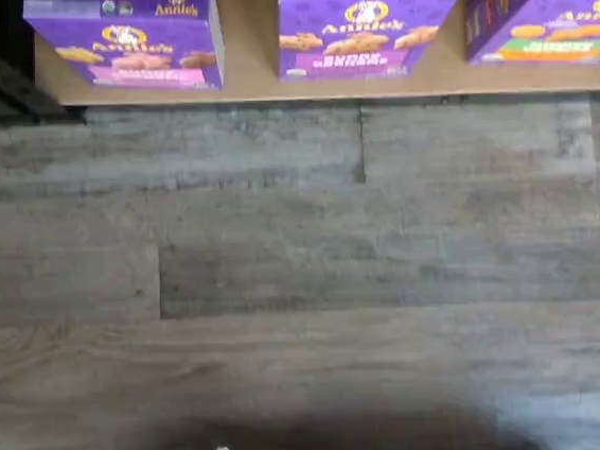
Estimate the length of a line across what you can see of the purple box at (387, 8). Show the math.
Physical size ≈ 13.7 cm
Edges: (280, 12), (452, 6)
Size in the image = √((452 − 280)² + (12 − 6)²) = 172 px
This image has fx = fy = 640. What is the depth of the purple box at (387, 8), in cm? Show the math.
Depth = focal length × physical size ÷ size in the image = 640 × 13.7 ÷ 172 = 51.0 cm
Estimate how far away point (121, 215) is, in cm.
73.3
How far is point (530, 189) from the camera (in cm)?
73.2
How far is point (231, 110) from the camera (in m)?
0.747
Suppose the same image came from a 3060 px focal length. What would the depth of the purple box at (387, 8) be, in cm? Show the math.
Depth = focal length × physical size ÷ size in the image = 3060 × 13.7 ÷ 172 = 243.7 cm
